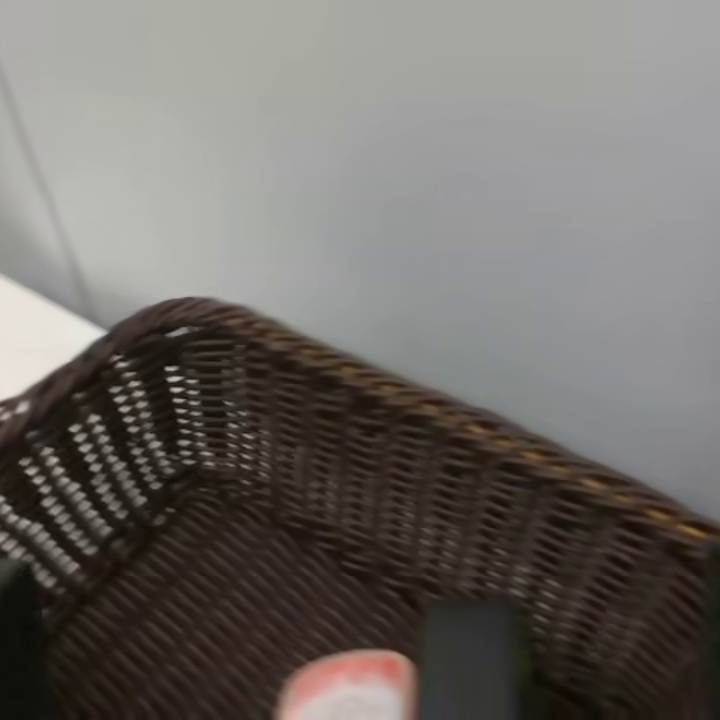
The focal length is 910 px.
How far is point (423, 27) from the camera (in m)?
0.337
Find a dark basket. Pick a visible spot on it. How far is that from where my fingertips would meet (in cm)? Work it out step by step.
Where the fingertips would meet: at (364, 591), depth ~ 12.0 cm
Dark basket: at (233, 503), depth ~ 47.9 cm
Ahead = object depth - fingertip depth = 47.9 - 12.0 = 35.9 cm
Right of the fingertips ~ -6.2 cm
Down from the fingertips ~ 4.3 cm
Total distance = sqrt(ahead**2 + right**2 + down**2) = sqrt(35.9**2 + (-6.2)**2 + 4.3**2) = 36.7 cm
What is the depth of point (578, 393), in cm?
40.7
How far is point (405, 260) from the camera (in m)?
0.427
